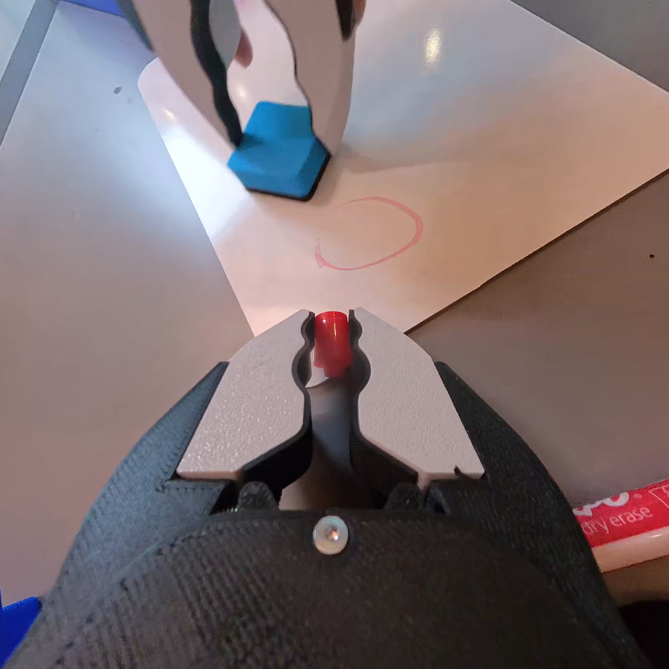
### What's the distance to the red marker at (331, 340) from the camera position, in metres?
0.129 metres

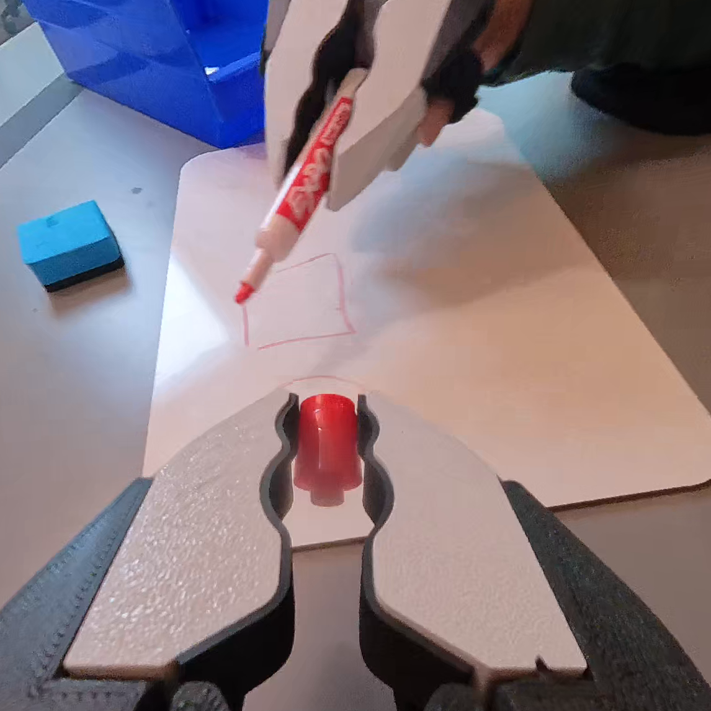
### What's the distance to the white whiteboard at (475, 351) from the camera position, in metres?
0.240 metres

